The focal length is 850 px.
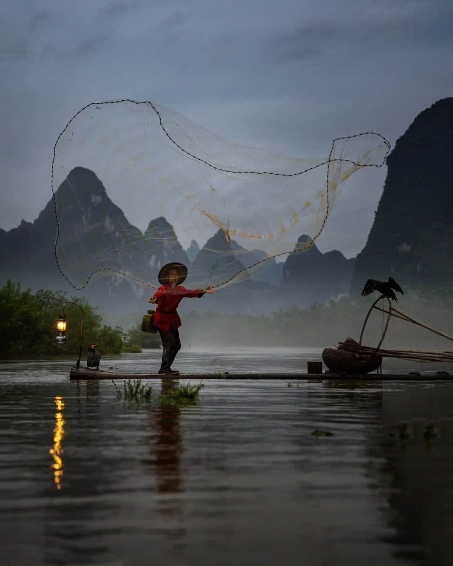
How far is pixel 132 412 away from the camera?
1327cm

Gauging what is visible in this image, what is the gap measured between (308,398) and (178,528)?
38.5 feet

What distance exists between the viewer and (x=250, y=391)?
63.0ft

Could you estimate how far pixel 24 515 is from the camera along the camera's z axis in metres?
5.59

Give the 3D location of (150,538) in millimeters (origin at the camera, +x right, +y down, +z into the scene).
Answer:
(-447, 1501, 4973)

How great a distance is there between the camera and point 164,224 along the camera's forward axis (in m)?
19.6

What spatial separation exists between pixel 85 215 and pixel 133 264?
14.9 ft

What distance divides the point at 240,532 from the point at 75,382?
18.9 meters

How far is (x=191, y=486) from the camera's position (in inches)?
260

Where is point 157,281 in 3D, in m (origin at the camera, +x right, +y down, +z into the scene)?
(-1.83, -0.03, 22.28)

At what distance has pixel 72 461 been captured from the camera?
7.89 metres

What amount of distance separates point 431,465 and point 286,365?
35.7 m

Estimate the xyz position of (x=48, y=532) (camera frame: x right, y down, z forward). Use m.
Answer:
(-1.08, 1.51, 5.14)

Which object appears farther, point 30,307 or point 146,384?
point 30,307

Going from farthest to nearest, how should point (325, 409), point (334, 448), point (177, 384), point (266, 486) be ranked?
point (177, 384) > point (325, 409) > point (334, 448) > point (266, 486)

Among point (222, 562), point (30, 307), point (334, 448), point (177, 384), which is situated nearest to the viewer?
point (222, 562)

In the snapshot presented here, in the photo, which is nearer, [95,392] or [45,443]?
[45,443]

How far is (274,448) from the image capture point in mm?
8828

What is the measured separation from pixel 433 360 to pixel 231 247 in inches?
238

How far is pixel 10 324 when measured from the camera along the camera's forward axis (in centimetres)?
5803

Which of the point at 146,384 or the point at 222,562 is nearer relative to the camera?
the point at 222,562

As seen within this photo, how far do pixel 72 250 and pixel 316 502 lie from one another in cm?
1438

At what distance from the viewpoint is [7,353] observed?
191ft
